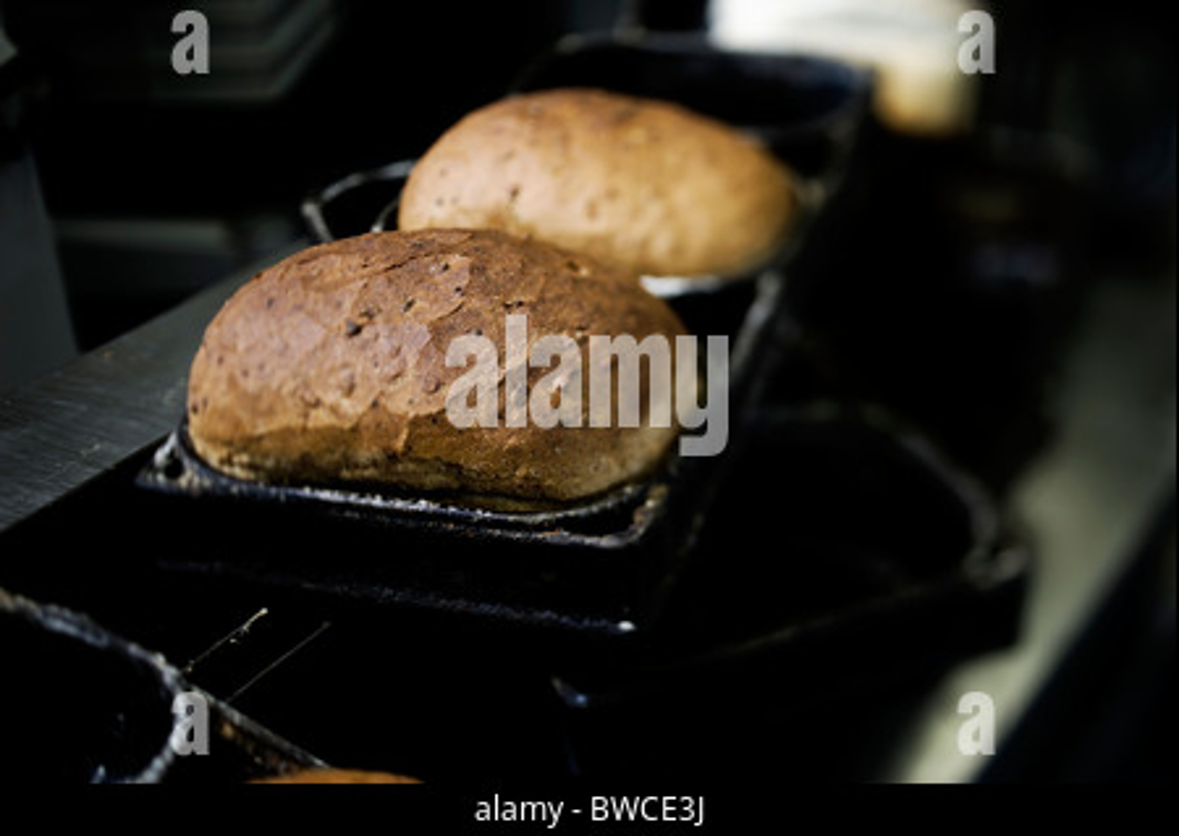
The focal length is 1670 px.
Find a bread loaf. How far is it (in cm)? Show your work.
Position in the image: (394, 378)
Edges: (189, 383), (682, 331)
Size in pixels = √((682 - 189)² + (383 - 331)²) = 496 px
True size ≈ 21.0 cm
Distance = focal length · true size / size in pixels = 1670 · 21.0 / 496 = 70.7 cm
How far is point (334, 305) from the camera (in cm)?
70.5
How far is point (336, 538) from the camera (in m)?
0.697
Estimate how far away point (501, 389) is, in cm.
70.3
